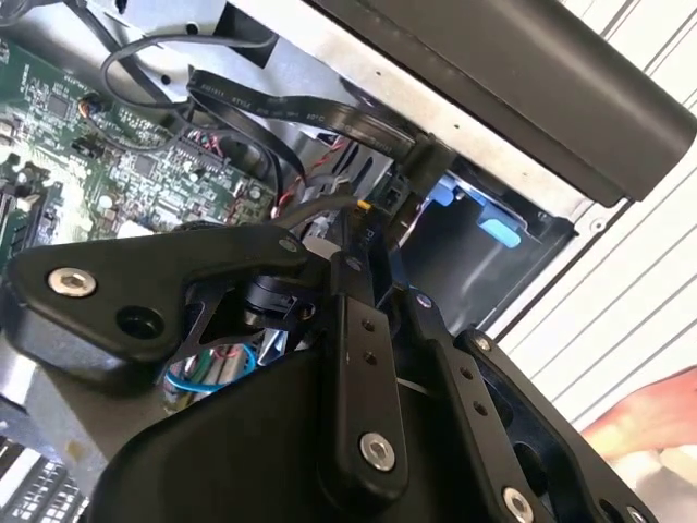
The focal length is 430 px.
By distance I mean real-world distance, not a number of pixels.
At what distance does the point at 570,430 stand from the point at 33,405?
4.17 inches

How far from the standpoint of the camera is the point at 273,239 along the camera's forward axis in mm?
112

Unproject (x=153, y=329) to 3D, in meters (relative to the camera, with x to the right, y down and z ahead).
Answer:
(-0.032, 0.012, 0.072)

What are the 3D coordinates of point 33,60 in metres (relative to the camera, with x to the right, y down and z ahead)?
(-0.188, -0.119, 0.256)

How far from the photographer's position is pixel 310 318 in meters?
0.112

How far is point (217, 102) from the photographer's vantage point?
174 mm

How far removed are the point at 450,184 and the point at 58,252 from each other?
11.9 cm

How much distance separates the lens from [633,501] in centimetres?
8.4

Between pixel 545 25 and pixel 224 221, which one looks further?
pixel 224 221

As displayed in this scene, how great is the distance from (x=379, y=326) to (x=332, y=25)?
8.2cm

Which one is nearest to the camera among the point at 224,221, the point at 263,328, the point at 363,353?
the point at 363,353

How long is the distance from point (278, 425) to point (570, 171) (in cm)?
11.9

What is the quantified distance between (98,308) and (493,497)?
2.68 inches

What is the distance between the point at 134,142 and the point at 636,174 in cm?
27.3

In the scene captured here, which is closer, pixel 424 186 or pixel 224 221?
pixel 424 186

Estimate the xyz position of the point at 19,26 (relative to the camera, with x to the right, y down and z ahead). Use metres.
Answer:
(-0.196, -0.140, 0.256)

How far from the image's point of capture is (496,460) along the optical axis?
0.241 feet

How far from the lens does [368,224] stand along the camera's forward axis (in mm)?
158

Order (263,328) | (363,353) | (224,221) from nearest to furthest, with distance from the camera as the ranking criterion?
(363,353), (263,328), (224,221)

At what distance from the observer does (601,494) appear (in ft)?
0.268

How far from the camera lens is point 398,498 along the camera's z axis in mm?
62

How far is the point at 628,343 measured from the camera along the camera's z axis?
37.9 centimetres

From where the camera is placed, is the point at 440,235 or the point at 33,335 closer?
the point at 33,335
